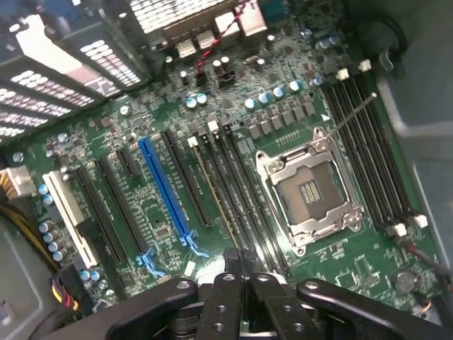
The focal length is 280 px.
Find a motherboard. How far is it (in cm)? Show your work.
Pixel: (197, 164)
Endpoints: (78, 272), (392, 134)
Apparent size = √((392 - 78)² + (272 - 134)²) = 343 px
Physical size ≈ 30.7 cm
Distance = focal length × physical size / apparent size = 280 × 30.7 / 343 = 25.1 cm
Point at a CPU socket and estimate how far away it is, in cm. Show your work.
Pixel: (307, 184)
Endpoints: (293, 149), (328, 235)
Apparent size = √((328 - 293)² + (235 - 149)²) = 93 px
Physical size ≈ 8.4 cm
Distance = focal length × physical size / apparent size = 280 × 8.4 / 93 = 25.3 cm
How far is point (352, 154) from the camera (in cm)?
24.7
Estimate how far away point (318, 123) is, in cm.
24.8
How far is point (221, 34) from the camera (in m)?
0.209
